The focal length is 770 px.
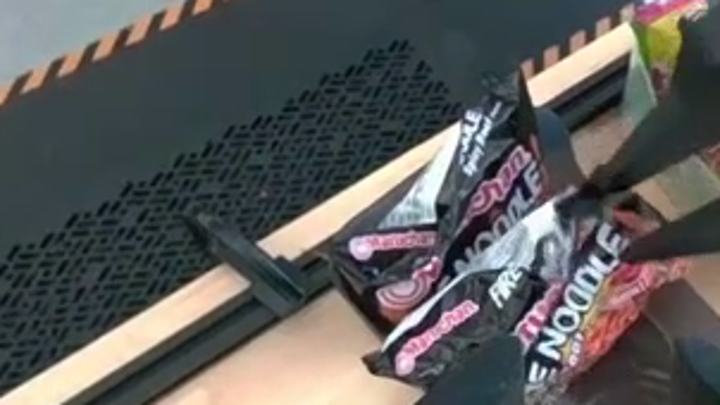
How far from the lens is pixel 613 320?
0.348m

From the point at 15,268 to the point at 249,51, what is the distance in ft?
2.595

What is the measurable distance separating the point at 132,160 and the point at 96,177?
6.0 cm

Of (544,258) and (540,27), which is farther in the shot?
(540,27)

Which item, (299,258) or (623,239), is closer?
(623,239)

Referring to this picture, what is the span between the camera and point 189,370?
409mm

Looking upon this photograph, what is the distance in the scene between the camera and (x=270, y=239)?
1.451 ft

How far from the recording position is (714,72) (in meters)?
0.280

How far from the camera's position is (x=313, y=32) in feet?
4.818

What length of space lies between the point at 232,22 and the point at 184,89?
15.9 cm

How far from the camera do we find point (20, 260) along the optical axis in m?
0.751

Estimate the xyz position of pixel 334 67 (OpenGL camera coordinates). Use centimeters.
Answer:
(-2.1, 13.7, -81.9)

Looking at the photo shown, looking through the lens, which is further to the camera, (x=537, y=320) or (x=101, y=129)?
(x=101, y=129)

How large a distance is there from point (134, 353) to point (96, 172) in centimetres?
101.3

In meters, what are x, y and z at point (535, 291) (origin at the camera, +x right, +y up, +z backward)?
(0.074, -0.037, -0.316)

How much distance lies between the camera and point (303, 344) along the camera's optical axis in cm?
42.1

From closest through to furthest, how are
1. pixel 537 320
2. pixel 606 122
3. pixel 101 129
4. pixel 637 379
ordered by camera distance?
pixel 537 320 < pixel 637 379 < pixel 606 122 < pixel 101 129

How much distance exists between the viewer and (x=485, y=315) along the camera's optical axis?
12.46 inches

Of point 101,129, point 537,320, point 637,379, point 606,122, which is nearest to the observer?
point 537,320

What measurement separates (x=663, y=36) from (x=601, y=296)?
14.3 cm

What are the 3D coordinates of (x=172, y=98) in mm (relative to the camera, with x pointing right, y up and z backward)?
(-309, 176, -1429)

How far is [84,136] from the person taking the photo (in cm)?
140.7

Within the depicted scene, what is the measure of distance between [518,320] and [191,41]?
1261mm
